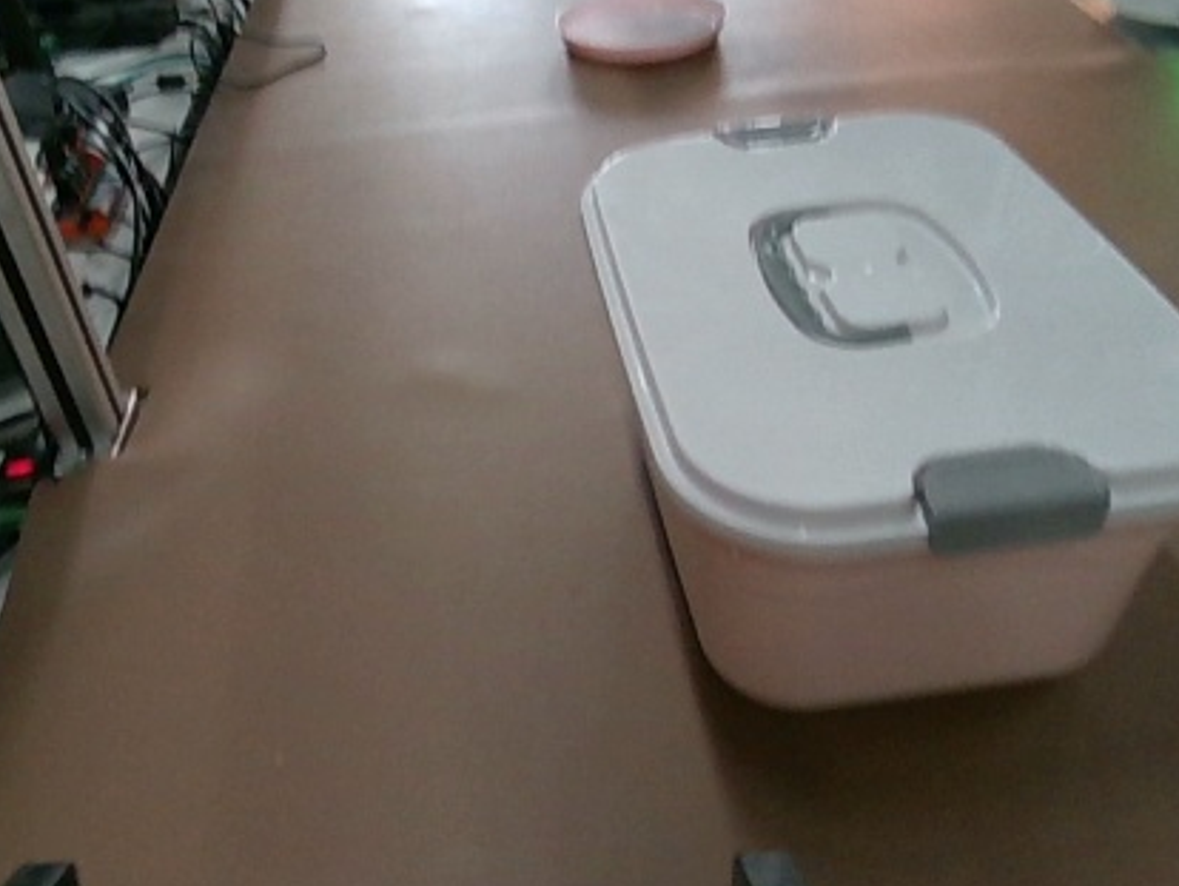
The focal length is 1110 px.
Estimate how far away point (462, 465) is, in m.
0.679
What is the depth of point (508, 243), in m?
0.885
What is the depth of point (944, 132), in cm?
60.4
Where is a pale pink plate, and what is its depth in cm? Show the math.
Location: (633, 27)
Edges: (559, 27), (721, 27)
Span in the image = 721 − 559 = 162 px
True span ≈ 17.3 cm
Depth = focal length × true span ÷ span in the image = 1110 × 17.3 ÷ 162 = 118.5 cm
